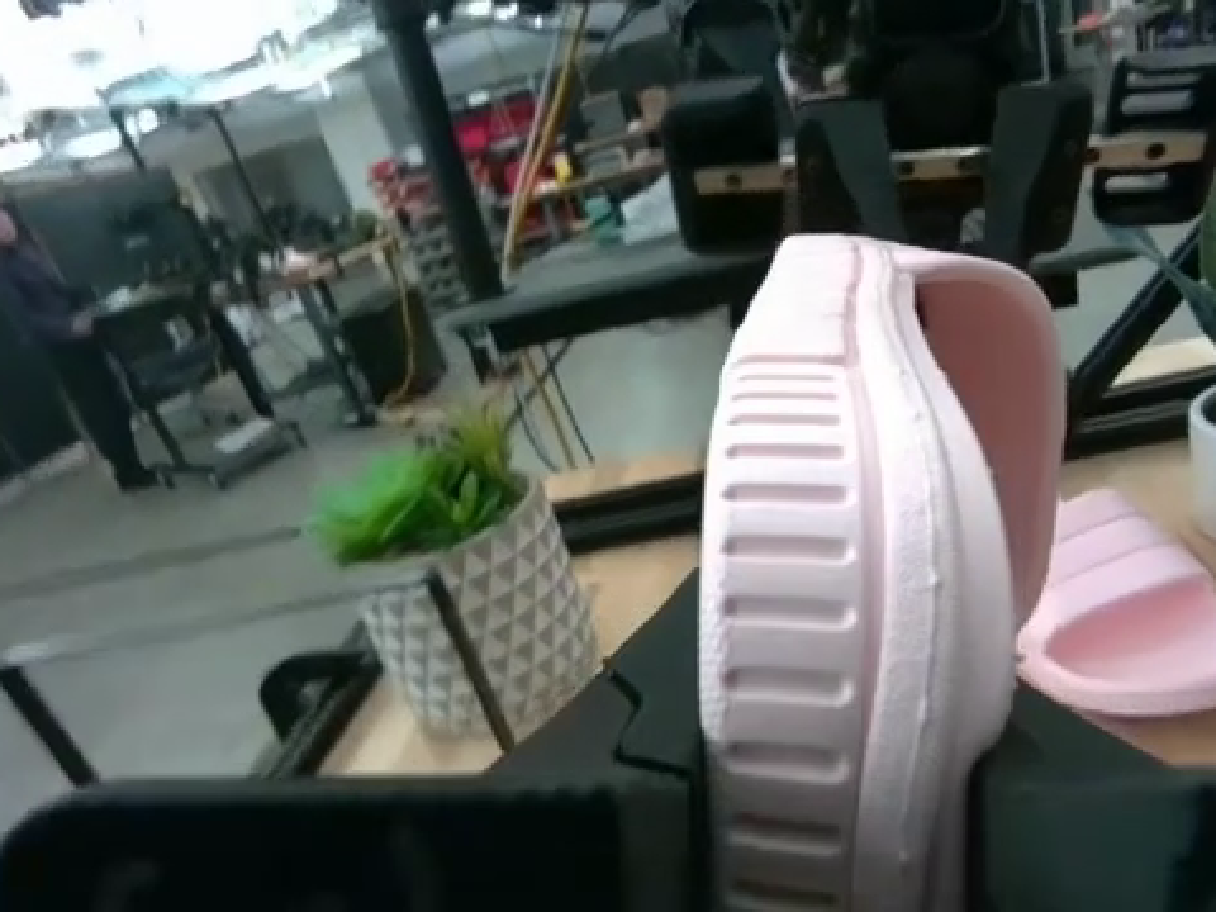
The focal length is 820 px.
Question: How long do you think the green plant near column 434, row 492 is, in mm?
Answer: Roughly 120 millimetres

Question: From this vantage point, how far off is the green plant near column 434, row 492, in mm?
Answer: Roughly 479 millimetres

